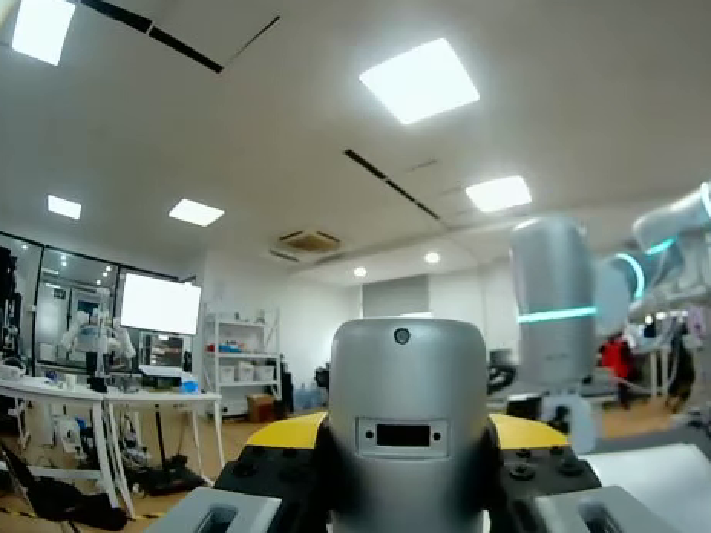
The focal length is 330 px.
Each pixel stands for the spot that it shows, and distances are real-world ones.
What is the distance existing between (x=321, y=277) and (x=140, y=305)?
4.169 m

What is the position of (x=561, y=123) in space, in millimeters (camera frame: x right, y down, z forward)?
(1584, -1185, 2026)

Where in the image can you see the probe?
(409, 513)

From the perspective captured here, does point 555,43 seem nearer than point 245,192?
Yes

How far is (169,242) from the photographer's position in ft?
14.419

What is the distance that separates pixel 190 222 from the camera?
3.833 meters

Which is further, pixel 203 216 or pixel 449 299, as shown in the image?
pixel 449 299

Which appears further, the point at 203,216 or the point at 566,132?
the point at 203,216

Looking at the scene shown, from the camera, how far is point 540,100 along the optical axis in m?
1.852

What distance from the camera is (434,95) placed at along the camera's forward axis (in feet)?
6.177

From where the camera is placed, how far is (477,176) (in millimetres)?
2960

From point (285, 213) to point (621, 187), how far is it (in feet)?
12.997

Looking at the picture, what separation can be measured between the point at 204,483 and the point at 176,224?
3.171m

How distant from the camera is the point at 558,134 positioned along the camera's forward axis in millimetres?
2152

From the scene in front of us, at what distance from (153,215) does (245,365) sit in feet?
8.187

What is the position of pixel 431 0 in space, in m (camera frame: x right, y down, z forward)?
(0.318, -1.423, 1.263)

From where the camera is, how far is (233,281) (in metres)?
5.003

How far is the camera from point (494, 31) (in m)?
1.390
